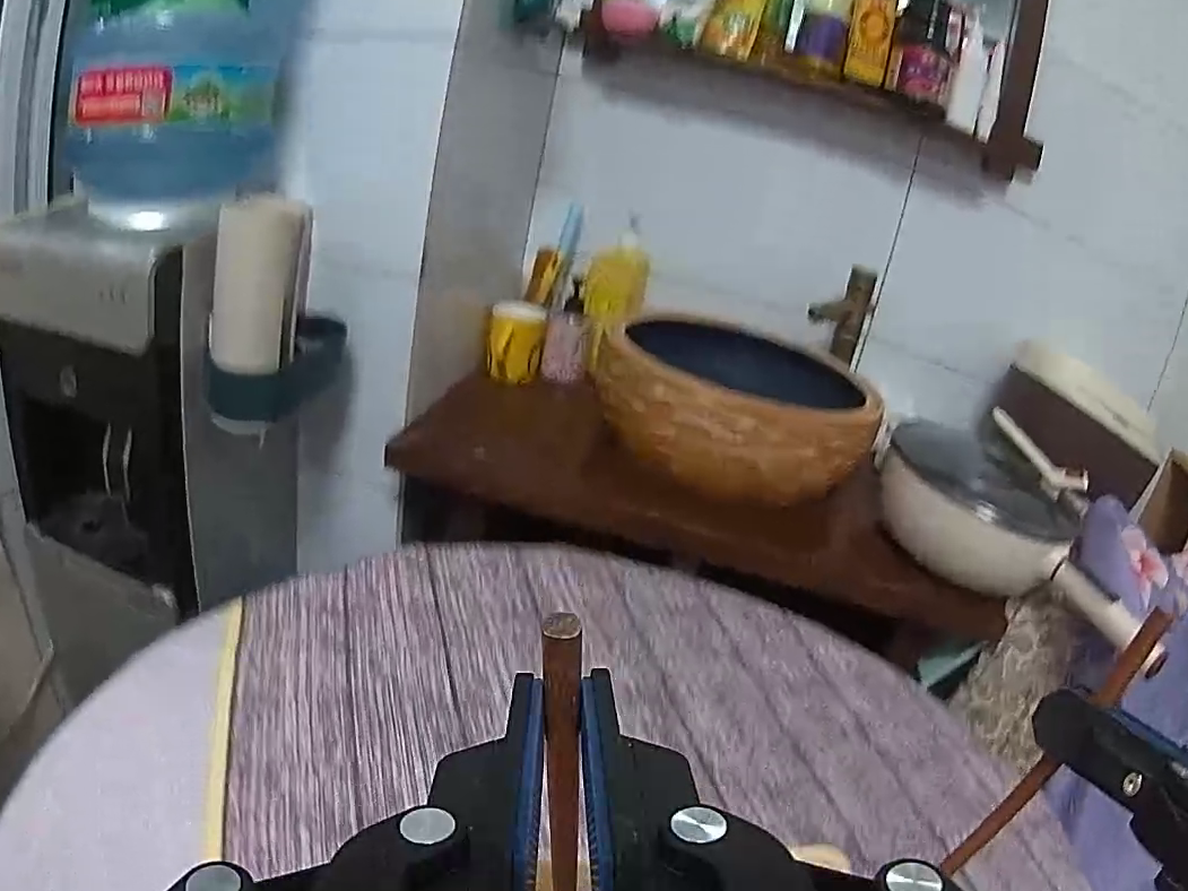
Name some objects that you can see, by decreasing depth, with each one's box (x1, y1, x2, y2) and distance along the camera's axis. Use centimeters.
- yellow cup: [486, 301, 547, 384]; 101.3 cm
- paper towel roll: [209, 194, 310, 374]; 58.7 cm

